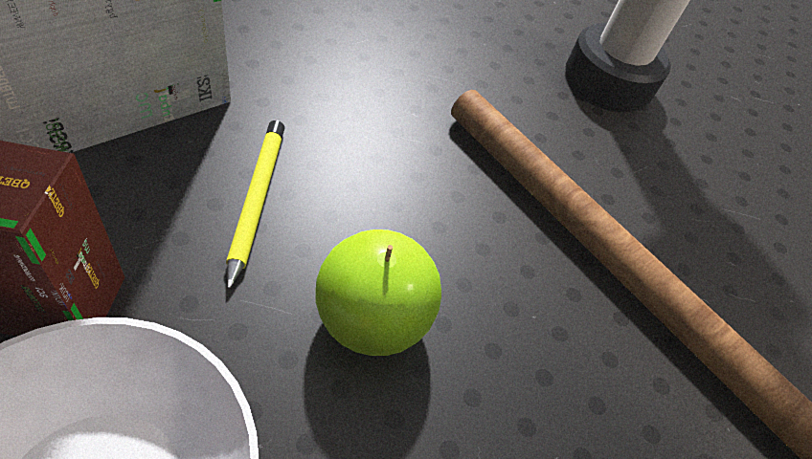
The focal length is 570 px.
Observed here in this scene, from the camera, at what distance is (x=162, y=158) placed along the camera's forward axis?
0.35 metres

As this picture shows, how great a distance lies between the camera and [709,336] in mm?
311

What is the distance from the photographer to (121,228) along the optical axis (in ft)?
1.03

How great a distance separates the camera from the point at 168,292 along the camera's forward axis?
0.973 feet

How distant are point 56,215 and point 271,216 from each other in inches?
5.12

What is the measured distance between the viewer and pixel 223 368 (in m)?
0.24

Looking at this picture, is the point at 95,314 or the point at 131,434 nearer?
the point at 131,434

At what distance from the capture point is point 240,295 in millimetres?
303

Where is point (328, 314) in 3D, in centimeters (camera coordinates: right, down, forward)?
(-3.6, 4.0, 26.4)

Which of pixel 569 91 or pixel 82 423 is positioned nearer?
pixel 82 423

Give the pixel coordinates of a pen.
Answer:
(254, 202)

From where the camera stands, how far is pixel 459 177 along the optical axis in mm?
383

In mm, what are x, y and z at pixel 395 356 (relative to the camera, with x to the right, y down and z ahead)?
(-5, 66, 297)

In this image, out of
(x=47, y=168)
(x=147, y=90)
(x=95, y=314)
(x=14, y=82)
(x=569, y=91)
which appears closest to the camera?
(x=47, y=168)

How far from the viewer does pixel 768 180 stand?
1.437 ft

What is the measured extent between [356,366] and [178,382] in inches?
3.34

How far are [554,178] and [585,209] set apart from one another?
0.03 metres

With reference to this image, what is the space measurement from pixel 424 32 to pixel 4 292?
0.36 metres
